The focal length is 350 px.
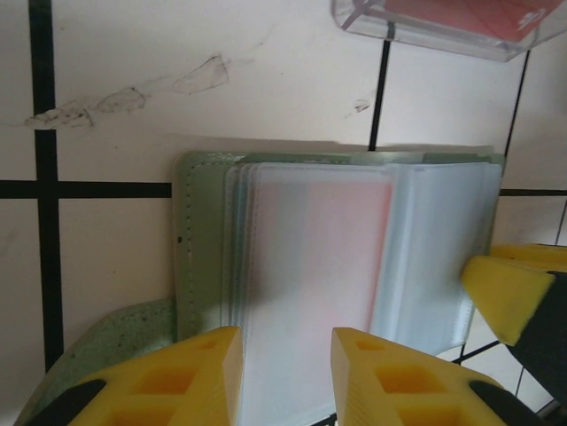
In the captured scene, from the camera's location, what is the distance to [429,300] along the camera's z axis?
0.531ft

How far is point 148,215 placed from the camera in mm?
90

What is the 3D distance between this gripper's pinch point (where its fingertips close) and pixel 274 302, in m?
0.019

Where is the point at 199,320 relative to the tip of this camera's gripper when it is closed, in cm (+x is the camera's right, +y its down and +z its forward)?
(-2.5, -0.4, 0.7)

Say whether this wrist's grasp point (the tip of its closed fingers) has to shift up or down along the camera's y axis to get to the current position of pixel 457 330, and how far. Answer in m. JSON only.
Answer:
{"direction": "down", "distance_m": 0.027}

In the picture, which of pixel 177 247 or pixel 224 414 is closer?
pixel 224 414

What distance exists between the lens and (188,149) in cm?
9.2

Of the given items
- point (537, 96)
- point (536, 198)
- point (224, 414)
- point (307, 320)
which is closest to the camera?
point (224, 414)

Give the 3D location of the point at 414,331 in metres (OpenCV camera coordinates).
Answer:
(0.062, 0.054, 0.162)

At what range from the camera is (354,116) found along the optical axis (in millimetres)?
120

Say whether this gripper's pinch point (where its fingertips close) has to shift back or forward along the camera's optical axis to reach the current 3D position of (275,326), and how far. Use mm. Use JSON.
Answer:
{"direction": "forward", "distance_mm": 21}

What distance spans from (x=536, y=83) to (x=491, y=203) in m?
0.070

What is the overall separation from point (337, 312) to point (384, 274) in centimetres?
2.6

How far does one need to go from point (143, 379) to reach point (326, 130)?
0.087 metres

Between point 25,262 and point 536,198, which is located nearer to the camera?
point 25,262

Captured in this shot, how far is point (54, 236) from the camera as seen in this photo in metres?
0.080

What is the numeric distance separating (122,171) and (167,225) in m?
0.018

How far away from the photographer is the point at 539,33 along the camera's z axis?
0.145 meters

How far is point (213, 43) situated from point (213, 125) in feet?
0.068

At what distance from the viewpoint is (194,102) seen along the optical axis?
0.295 ft

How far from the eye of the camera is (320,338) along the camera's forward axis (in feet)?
0.418

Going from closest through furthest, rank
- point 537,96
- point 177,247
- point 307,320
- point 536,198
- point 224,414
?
point 224,414 < point 177,247 < point 307,320 < point 537,96 < point 536,198

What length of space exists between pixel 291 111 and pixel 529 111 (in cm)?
15.3

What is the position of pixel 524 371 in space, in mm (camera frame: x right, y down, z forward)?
(188, 121, 270)

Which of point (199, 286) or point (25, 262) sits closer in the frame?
point (25, 262)

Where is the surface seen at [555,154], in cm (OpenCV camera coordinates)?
(16.9, -3.7, 21.4)

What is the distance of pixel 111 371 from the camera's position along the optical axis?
68 millimetres
